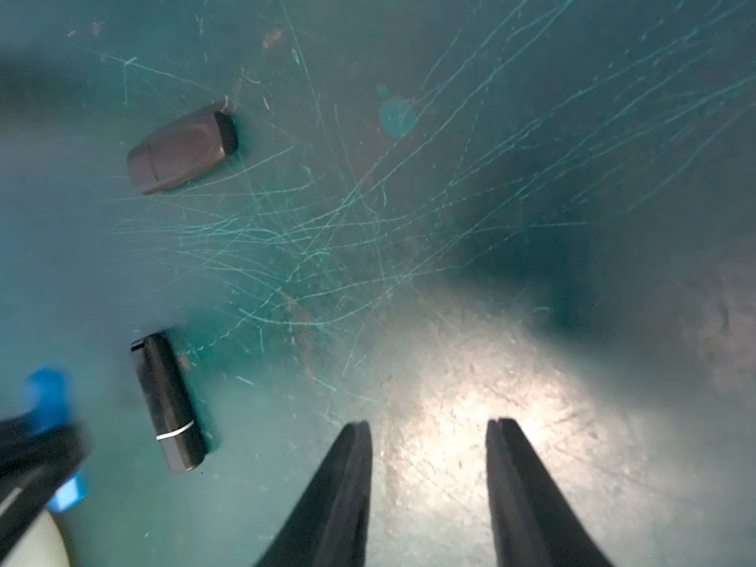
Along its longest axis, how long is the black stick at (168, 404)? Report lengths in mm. 58
